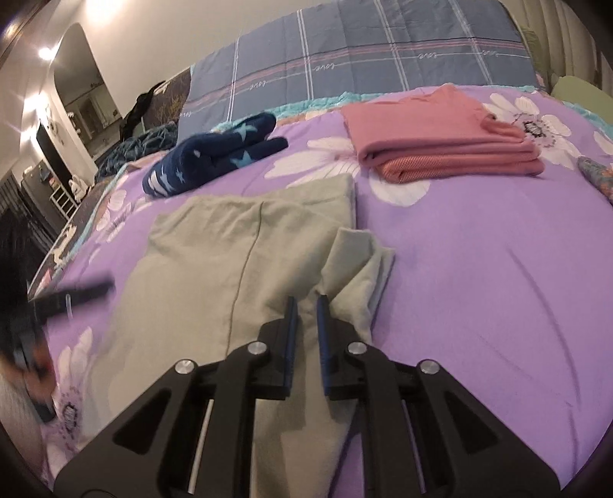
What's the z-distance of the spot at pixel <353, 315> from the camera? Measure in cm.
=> The depth is 10.1 cm.
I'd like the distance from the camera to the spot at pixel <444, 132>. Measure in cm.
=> Close to 17.6 cm.
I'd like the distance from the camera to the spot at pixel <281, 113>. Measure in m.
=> That's 0.669 m.
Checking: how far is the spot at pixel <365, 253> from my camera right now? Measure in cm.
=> The spot at pixel <365, 253> sits about 11.8 cm away.
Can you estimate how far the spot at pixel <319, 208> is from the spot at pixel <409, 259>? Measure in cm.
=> Approximately 6.4 cm.
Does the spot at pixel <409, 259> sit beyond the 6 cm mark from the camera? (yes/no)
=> yes
